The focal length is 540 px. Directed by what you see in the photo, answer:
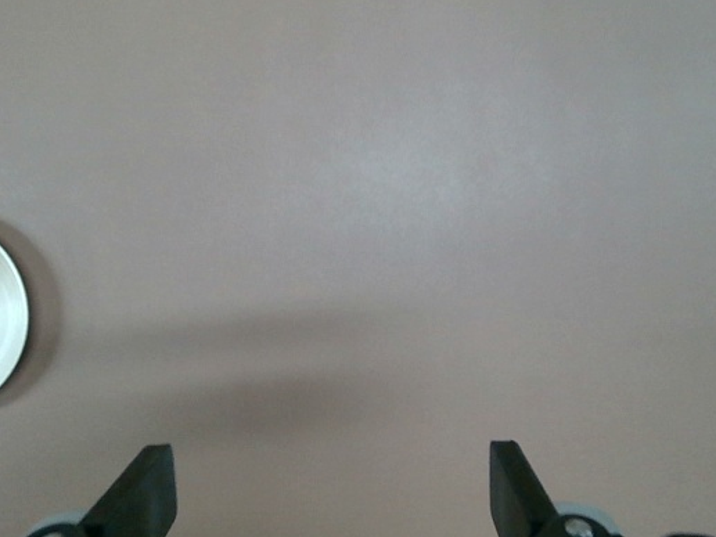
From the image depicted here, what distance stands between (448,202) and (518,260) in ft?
0.29

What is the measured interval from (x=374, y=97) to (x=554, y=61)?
0.577 feet

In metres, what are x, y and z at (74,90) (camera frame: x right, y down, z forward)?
(-0.264, -0.165, 0.495)

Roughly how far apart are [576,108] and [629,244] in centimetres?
14.2

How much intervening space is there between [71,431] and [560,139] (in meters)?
0.55

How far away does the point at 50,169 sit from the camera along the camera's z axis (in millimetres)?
500

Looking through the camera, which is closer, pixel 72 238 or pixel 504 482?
pixel 504 482

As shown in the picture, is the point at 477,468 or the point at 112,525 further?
the point at 477,468

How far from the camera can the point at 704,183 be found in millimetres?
512

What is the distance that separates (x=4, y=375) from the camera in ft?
1.62

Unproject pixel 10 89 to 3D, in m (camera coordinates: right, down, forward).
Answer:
(-0.322, -0.166, 0.494)

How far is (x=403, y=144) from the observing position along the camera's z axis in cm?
50.5

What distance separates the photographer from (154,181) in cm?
50.3

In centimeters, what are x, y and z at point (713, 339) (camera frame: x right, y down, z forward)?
(35.5, 7.1, 52.5)

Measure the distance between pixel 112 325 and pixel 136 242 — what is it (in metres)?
0.08

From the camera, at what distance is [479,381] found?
0.52 meters

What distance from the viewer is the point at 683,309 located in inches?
20.54

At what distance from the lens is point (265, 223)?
508mm

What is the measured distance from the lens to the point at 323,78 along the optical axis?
49.8cm

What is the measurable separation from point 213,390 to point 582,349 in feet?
1.18
